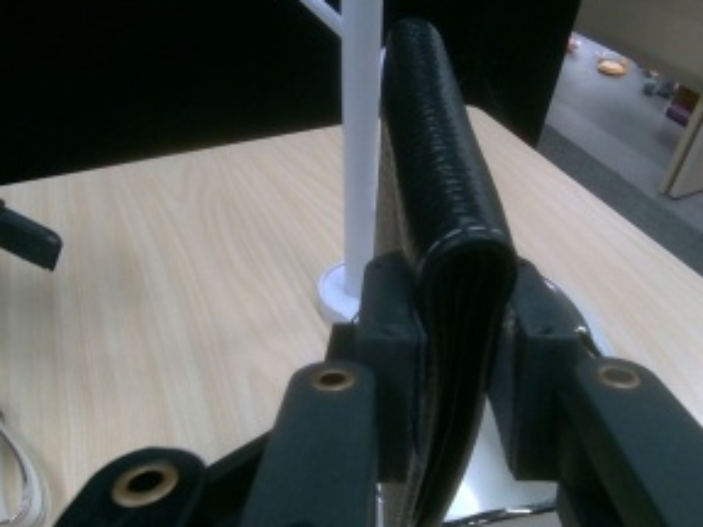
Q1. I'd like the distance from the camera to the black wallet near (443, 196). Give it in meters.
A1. 0.082

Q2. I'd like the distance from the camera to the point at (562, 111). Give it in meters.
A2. 2.037

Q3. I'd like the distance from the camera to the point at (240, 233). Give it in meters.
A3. 0.441

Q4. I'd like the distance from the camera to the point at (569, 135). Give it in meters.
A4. 1.896

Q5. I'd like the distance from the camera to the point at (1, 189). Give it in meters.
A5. 0.478

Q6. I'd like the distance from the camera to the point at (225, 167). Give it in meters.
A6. 0.514

